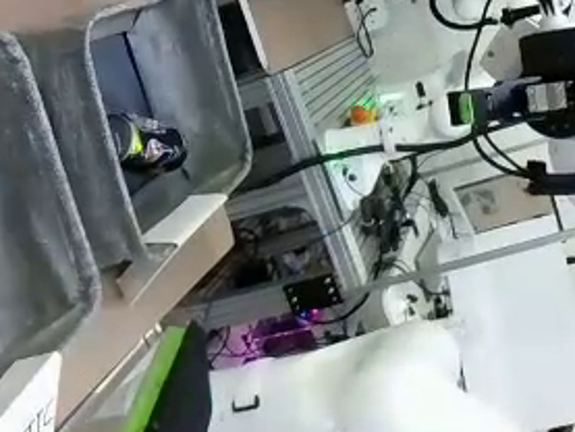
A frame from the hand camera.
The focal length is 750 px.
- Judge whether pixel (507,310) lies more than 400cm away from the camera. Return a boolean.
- False
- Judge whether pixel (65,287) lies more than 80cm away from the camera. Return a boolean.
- False
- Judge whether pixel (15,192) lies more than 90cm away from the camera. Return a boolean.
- False
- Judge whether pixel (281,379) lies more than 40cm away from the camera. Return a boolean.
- True
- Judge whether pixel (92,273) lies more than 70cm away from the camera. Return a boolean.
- False
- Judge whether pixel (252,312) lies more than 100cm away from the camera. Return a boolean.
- True
